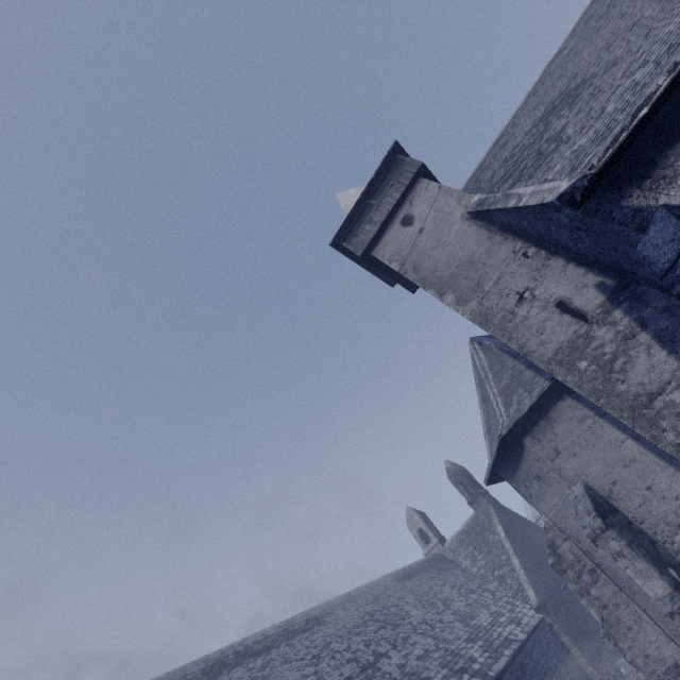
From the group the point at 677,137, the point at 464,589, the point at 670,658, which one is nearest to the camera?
the point at 677,137

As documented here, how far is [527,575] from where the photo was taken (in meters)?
19.1

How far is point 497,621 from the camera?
53.8ft

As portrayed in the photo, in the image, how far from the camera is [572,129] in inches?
283

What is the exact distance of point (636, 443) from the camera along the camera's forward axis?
939cm

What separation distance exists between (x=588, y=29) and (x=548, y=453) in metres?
12.4

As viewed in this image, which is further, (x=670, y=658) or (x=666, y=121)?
(x=670, y=658)

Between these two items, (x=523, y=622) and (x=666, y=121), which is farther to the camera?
(x=523, y=622)

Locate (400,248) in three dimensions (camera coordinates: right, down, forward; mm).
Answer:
(2039, -3121, 11547)

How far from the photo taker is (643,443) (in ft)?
30.5

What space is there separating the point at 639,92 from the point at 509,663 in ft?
60.2

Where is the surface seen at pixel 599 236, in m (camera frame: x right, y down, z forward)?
(4.60, -1.83, 6.02)

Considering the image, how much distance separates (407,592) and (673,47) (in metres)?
24.2

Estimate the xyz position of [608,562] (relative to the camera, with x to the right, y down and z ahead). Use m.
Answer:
(8.28, 6.87, 10.49)

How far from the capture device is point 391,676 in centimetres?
1234

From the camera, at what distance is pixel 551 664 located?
14.7 metres

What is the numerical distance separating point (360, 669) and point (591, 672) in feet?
36.9

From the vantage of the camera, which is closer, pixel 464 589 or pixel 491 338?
pixel 491 338

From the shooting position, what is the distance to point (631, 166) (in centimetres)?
537

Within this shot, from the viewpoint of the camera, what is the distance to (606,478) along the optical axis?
9656 mm

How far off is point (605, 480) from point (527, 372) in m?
3.79

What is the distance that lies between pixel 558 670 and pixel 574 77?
22037 millimetres

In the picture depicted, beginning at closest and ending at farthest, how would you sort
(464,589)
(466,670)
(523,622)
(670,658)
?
(670,658), (466,670), (523,622), (464,589)
